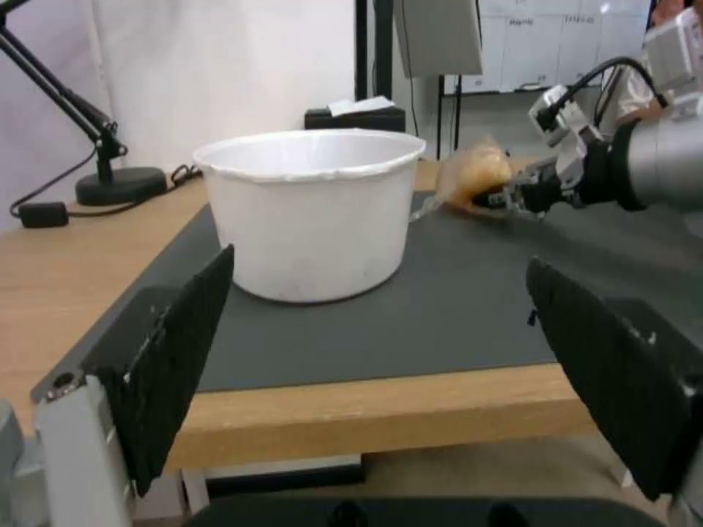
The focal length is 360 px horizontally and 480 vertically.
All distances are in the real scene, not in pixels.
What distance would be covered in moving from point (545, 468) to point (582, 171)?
109.1 cm

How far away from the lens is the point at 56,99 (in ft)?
1.91

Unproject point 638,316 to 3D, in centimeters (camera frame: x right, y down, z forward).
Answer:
(6.8, 0.9, 8.3)

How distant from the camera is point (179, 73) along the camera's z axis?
757 mm

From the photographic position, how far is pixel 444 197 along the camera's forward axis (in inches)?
19.68

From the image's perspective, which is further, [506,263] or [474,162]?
[474,162]

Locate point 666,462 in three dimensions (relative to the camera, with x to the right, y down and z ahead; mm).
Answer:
(64, 30, 72)

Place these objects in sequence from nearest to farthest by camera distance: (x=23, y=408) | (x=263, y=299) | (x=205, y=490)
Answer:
1. (x=23, y=408)
2. (x=263, y=299)
3. (x=205, y=490)

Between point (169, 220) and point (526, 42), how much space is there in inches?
116.56

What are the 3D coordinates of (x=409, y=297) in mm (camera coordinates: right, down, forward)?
(53, 21, 324)

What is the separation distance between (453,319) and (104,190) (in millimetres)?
600

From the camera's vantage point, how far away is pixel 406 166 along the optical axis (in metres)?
0.31

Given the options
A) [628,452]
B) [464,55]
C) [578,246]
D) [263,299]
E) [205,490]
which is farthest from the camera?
[464,55]

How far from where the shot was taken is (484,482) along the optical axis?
1.16m

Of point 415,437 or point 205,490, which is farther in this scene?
point 205,490

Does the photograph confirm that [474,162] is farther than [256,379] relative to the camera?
Yes

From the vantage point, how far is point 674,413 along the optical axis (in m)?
0.07

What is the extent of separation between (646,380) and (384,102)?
2.310 feet

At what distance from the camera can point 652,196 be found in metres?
0.32

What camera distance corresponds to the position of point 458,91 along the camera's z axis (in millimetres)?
2145

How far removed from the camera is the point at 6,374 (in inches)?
9.91

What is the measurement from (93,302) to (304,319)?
209 millimetres

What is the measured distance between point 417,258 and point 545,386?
17.3cm
